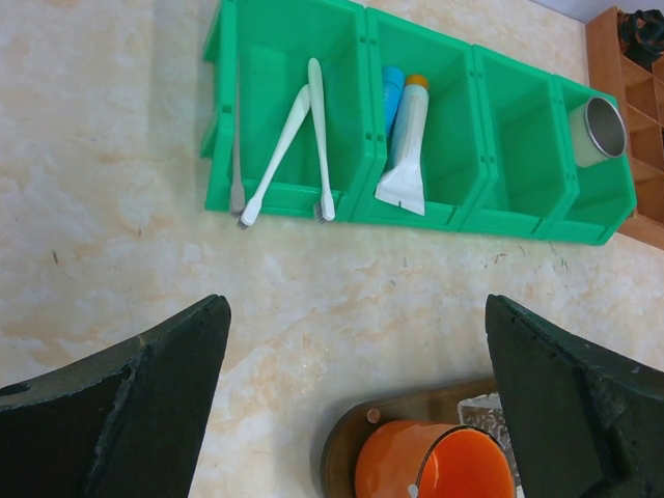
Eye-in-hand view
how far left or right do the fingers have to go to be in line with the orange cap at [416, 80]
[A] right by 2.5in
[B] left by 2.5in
[A]
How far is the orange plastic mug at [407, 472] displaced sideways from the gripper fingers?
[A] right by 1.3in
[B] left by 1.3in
[A]
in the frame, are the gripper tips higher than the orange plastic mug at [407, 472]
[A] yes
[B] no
[A]
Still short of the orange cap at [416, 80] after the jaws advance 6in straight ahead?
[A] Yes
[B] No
[A]
